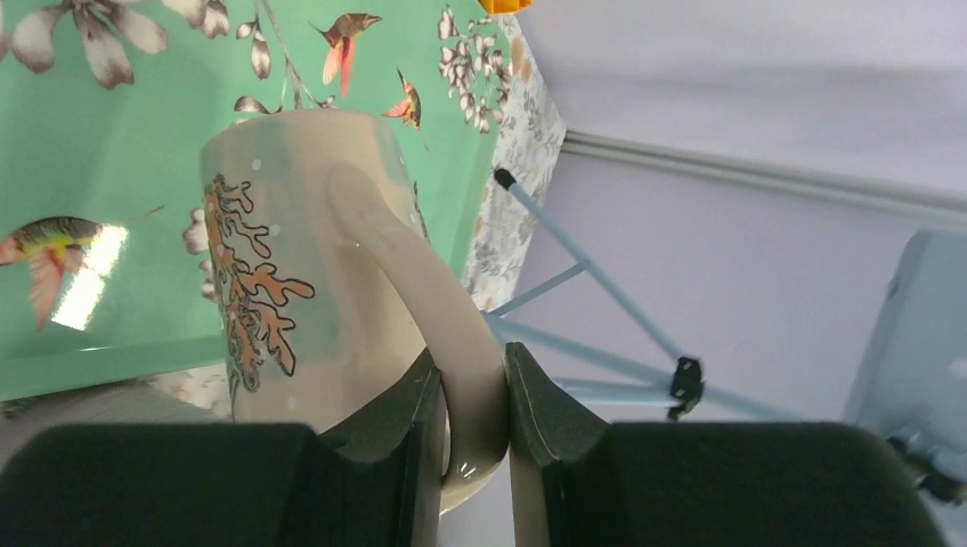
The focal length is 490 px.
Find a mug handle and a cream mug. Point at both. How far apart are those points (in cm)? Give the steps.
Mug handle: at (464, 350), depth ≈ 12.2 cm
Cream mug: at (340, 295), depth ≈ 14.6 cm
Difference across the image ≈ 4.0 cm
Depth difference = 14.6 - 12.2 = 2.4 cm
Straight-line distance = √(difference across the image² + depth difference²) = √(4.0² + 2.4²) = 4.7 cm
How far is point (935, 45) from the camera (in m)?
0.40
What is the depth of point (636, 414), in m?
0.70
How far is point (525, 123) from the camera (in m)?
0.65
